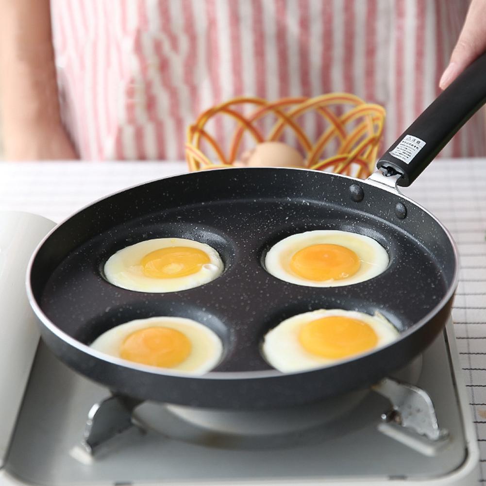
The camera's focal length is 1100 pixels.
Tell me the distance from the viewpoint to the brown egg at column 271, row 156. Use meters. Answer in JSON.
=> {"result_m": 0.968}
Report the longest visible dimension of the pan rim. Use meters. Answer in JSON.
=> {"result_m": 0.219}
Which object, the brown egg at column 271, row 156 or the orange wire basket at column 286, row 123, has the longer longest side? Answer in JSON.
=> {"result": "orange wire basket"}
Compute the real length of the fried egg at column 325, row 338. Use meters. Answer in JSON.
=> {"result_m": 0.077}
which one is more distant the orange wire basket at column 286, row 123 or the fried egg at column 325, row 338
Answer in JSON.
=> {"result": "orange wire basket"}
